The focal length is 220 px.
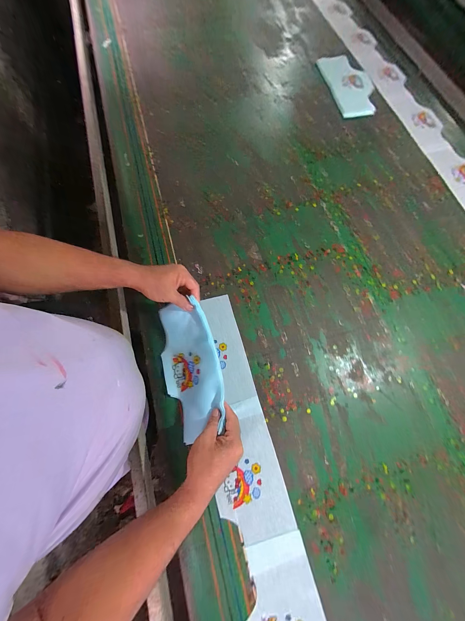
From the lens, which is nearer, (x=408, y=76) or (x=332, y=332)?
(x=332, y=332)

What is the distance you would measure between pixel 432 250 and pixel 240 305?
55.6 cm

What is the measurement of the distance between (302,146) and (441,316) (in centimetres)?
64.6

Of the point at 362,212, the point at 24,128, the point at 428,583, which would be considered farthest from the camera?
the point at 24,128

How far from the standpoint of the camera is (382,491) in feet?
1.46

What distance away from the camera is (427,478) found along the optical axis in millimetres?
453

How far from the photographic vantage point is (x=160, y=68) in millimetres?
942

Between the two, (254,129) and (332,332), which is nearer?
(332,332)

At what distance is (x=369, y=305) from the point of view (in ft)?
1.85

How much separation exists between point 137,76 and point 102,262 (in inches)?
44.51

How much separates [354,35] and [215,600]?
5.655 ft

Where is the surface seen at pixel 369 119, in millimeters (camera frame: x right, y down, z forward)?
(467, -650, 757)

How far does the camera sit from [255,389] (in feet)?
1.63

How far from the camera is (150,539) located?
1.010 ft

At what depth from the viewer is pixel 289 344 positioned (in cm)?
53.1

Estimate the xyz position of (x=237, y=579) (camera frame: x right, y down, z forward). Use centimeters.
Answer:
(0.9, 48.7, 40.1)

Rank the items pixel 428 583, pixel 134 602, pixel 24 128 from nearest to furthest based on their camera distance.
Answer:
pixel 134 602 < pixel 428 583 < pixel 24 128

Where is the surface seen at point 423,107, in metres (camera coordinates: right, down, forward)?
(0.652, -0.692, 0.758)

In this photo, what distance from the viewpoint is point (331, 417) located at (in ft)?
1.59

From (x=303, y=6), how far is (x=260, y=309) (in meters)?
1.33

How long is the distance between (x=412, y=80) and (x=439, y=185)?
1.427 feet

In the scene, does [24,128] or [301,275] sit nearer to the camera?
[301,275]

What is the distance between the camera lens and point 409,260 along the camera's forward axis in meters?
0.60
